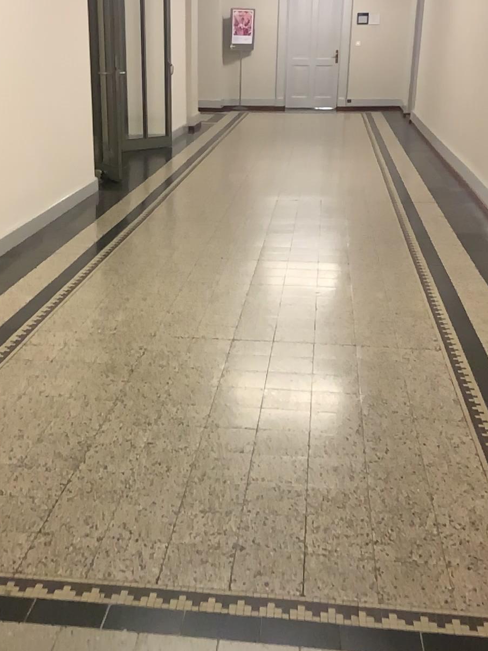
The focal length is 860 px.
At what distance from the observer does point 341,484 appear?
2896mm

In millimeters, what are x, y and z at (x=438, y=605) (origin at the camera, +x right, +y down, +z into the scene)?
(514, 742, 2302)

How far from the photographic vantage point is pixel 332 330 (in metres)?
4.32

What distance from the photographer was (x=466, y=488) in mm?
2889

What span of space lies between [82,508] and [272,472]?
67cm

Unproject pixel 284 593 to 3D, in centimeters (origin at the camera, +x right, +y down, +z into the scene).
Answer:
(11, 73, 233)

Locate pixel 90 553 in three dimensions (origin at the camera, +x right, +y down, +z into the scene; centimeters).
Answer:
(-45, 66, 248)

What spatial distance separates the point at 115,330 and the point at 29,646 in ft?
7.63

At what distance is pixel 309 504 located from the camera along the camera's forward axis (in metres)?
2.77

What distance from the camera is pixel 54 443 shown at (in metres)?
3.13

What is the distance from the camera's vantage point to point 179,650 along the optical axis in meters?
2.10

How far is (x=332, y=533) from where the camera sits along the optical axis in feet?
8.60

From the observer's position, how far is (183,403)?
11.4 feet

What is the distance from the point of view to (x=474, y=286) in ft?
16.5
